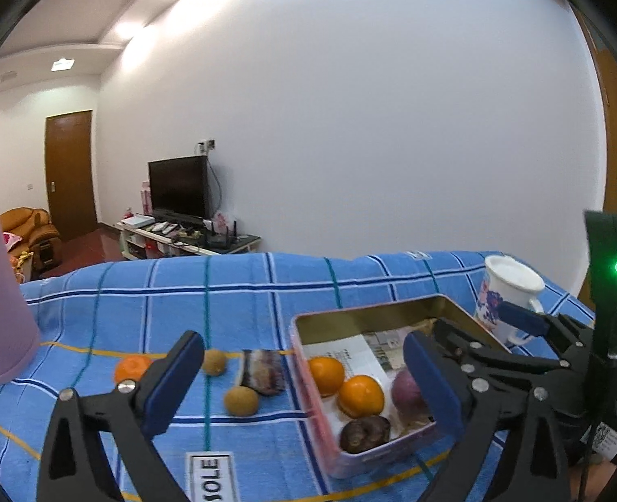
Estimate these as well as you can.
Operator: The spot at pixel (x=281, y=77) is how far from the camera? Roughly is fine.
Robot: approximately 1219 mm
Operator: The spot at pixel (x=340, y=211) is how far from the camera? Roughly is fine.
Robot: approximately 1329 mm
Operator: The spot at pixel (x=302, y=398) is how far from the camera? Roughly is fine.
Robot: approximately 193 mm
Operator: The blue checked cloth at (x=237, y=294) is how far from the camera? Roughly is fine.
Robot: approximately 278 mm
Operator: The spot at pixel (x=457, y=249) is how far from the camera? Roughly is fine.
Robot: approximately 1097 mm
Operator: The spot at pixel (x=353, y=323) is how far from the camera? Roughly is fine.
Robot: approximately 261 mm
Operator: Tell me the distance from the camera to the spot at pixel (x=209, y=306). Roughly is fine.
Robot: approximately 262 mm
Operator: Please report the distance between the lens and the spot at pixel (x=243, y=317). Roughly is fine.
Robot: approximately 266 mm
